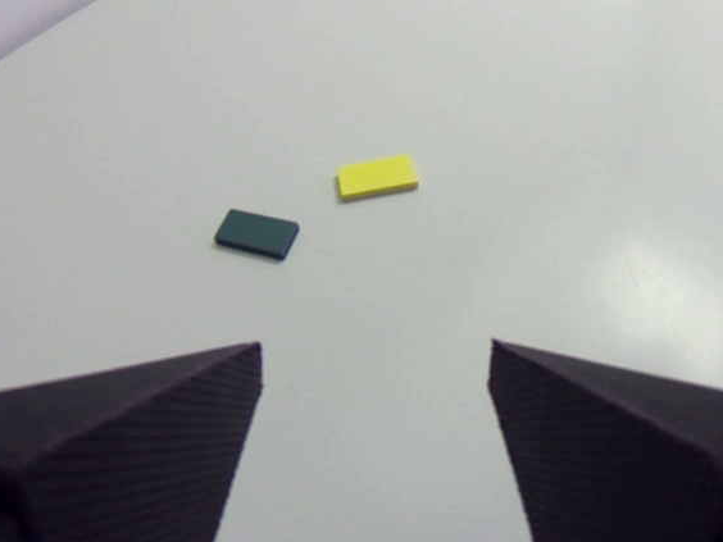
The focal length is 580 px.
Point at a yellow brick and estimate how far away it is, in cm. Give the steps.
Location: (376, 177)
Edge pixels: (338, 183), (416, 171)
Apparent size = √((416 - 338)² + (183 - 171)²) = 79 px
Physical size ≈ 4.2 cm
Distance from the camera = focal length × physical size / apparent size = 580 × 4.2 / 79 = 30.8 cm
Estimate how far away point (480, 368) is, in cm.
24.3
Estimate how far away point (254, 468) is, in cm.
22.3
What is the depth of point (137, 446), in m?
0.071
